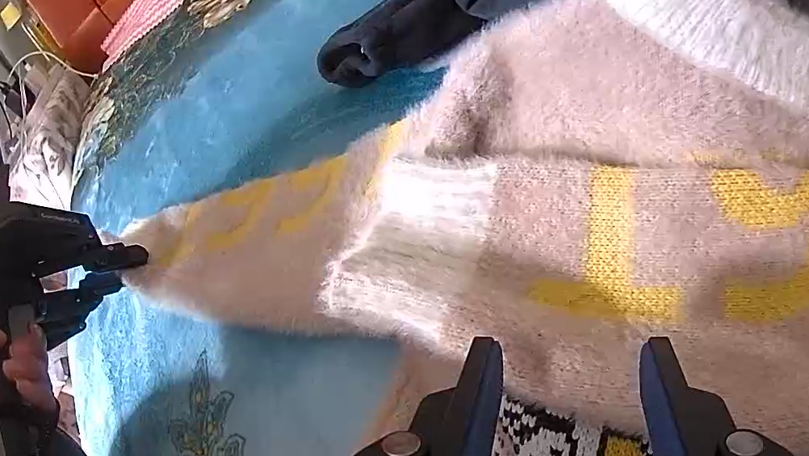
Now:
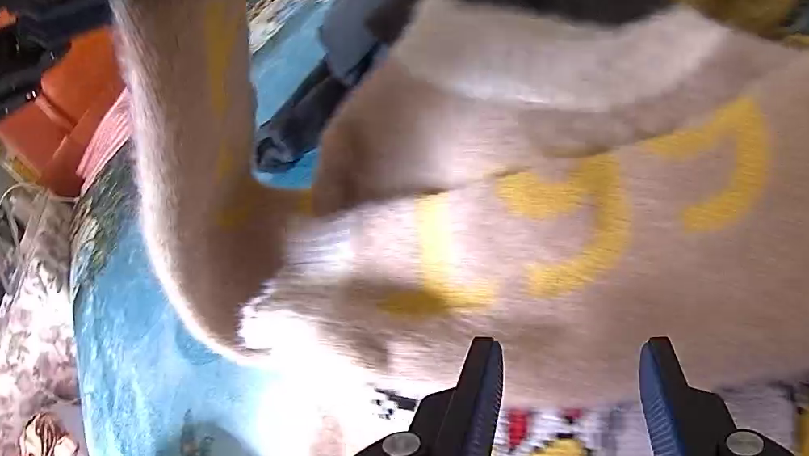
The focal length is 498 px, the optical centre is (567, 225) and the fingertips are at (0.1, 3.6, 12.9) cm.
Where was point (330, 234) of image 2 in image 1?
[459, 185]
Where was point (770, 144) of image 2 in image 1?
out of view
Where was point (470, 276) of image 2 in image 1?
[654, 279]
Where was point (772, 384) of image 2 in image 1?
out of view
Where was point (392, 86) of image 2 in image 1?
[585, 24]
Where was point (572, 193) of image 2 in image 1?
[791, 208]
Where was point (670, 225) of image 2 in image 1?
out of view
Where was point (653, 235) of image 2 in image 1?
out of view
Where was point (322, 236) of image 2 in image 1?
[447, 186]
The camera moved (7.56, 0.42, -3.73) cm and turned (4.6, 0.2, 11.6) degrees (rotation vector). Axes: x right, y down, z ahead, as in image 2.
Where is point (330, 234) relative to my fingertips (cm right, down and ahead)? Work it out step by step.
Match in image 1: (459, 185)
Lens distortion: too large to triangulate
Depth ≈ 23.3 cm
Right of the camera ≈ -12.1 cm
Down from the camera ≈ 0.4 cm
Offset = (right, down, depth) - fingertips = (-12.1, 0.4, 23.3) - (0.1, 3.6, 12.9) = (-12.2, -3.2, 10.4) cm
Between the fingers? no
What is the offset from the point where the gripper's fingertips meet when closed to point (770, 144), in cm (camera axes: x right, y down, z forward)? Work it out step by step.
Match in image 1: out of view, so can't triangulate
Depth ≈ 17.4 cm
Right of the camera ≈ 7.6 cm
Down from the camera ≈ -3.1 cm
Offset = (right, down, depth) - fingertips = (7.6, -3.1, 17.4) - (0.1, 3.6, 12.9) = (7.5, -6.7, 4.5) cm
Between the fingers? no
